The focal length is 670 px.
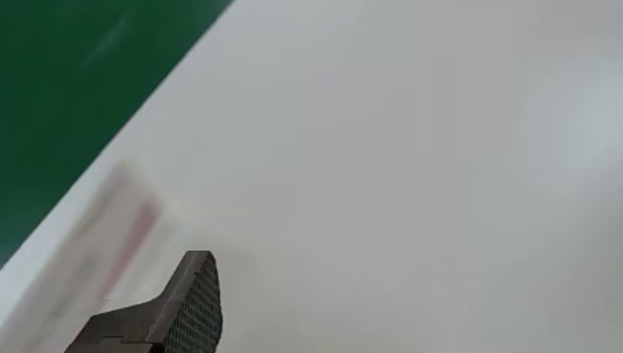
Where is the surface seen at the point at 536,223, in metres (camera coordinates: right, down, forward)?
(0.178, 0.037, 0.509)

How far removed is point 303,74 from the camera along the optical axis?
549 mm

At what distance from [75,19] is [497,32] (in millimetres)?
341

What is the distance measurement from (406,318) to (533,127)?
0.629 ft

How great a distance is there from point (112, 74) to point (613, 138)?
403mm

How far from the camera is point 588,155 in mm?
527

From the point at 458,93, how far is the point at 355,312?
20.1 centimetres

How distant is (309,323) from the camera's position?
1.575ft

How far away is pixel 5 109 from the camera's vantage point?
52.3 centimetres

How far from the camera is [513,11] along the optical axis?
1.869ft

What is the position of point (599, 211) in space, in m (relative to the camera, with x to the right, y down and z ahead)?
(0.230, 0.027, 0.510)

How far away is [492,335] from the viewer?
1.547ft

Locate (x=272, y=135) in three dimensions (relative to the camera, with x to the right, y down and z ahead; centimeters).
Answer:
(-2.9, -3.2, 53.3)

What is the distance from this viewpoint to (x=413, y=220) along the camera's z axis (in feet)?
1.672

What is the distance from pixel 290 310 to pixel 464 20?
28.6 cm

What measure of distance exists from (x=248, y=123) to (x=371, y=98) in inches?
3.99

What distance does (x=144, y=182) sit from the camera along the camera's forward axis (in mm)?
503

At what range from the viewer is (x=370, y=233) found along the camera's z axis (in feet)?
1.661
